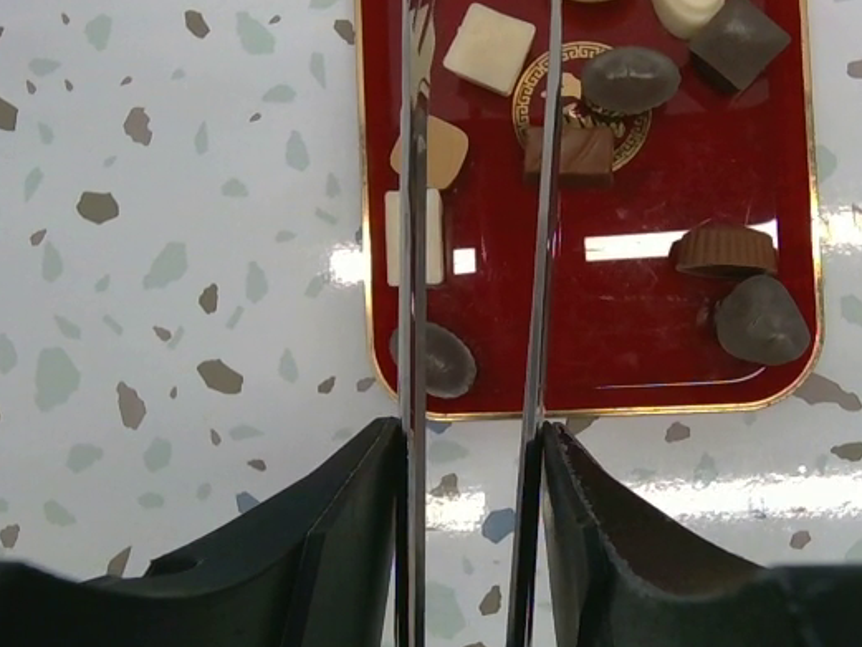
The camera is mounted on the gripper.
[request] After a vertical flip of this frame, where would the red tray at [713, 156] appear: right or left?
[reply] right
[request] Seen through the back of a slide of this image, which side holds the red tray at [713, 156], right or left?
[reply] left
